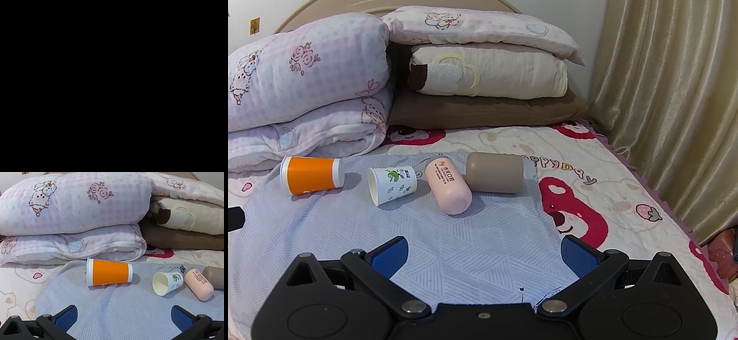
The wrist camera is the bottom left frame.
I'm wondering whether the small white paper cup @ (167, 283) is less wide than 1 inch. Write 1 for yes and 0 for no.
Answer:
0
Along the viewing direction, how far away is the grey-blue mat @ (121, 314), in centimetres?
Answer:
~37.1 centimetres
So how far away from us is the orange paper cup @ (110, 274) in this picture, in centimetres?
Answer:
~42.6 centimetres
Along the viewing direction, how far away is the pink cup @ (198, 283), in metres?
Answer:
~0.402 metres
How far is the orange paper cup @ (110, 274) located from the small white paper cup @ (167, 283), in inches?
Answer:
~6.5 inches
